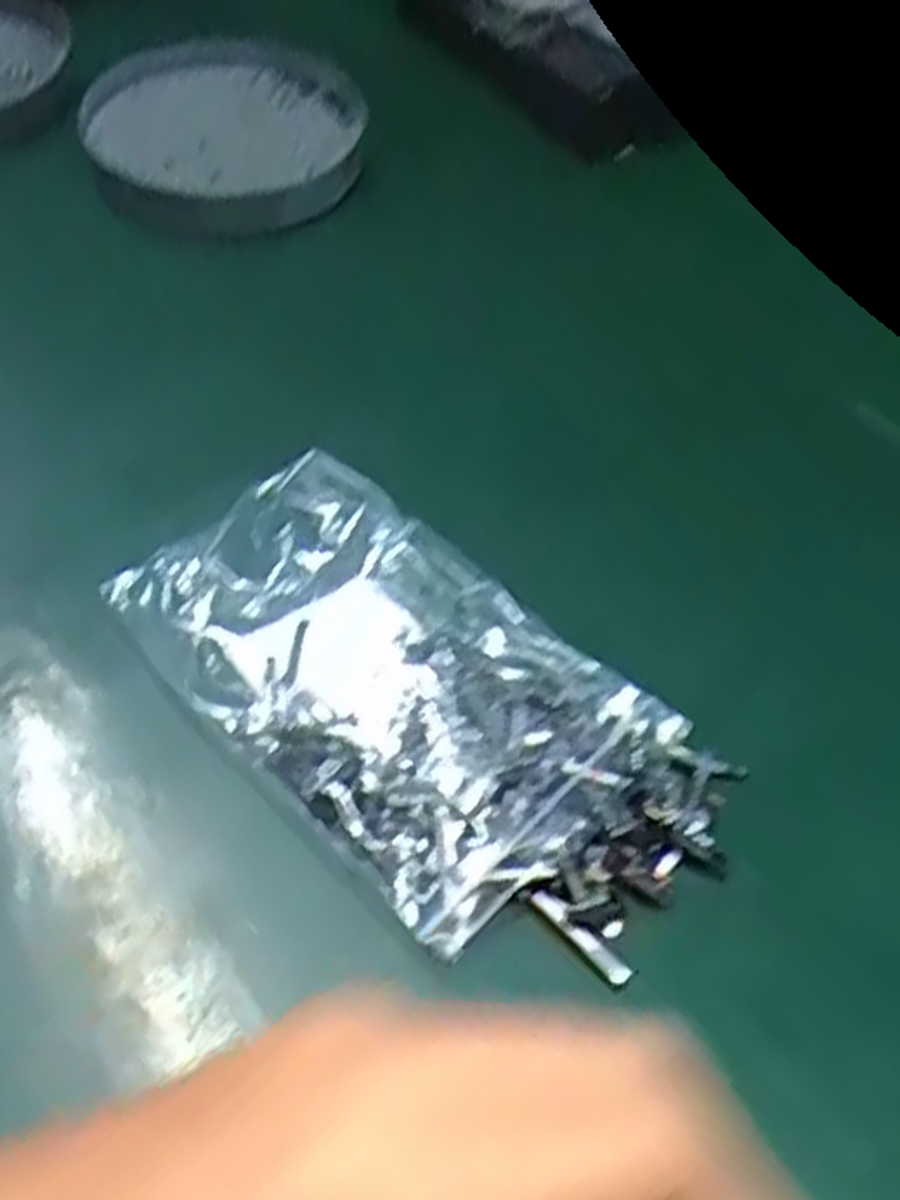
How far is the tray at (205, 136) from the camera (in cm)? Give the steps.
Edges: (77, 125), (368, 125)
Real span ≈ 12.0 cm
Apparent span = 368 − 77 = 291 px
Focal length ≈ 1210 px
Depth = focal length × real span ÷ apparent span = 1210 × 12.0 ÷ 291 = 49.9 cm
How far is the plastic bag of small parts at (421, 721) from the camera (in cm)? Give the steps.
Edges: (165, 546), (628, 980)
Real span ≈ 16.7 cm
Apparent span = √((628 − 165)² + (980 − 546)²) = 635 px
Depth = focal length × real span ÷ apparent span = 1210 × 16.7 ÷ 635 = 31.8 cm
